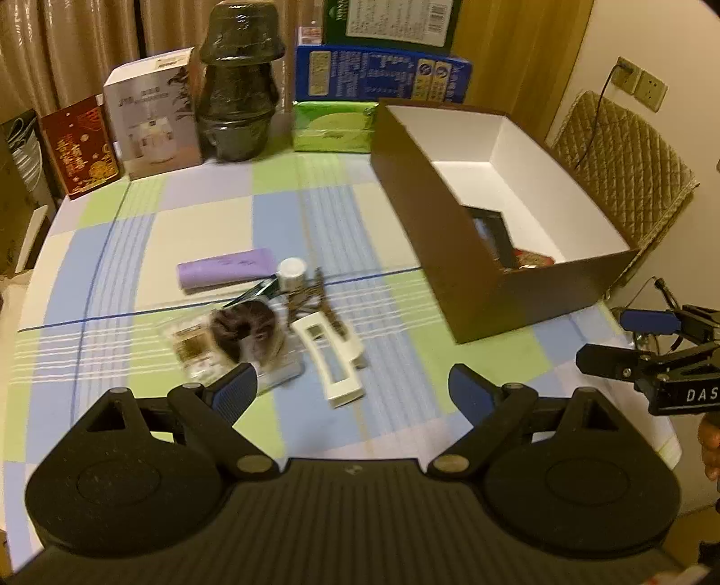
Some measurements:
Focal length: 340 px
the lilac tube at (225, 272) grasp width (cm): 3.4
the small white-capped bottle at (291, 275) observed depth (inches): 12.6
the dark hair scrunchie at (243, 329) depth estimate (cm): 25.7
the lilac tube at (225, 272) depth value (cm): 34.1
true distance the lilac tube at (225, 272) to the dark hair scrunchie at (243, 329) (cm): 10.9
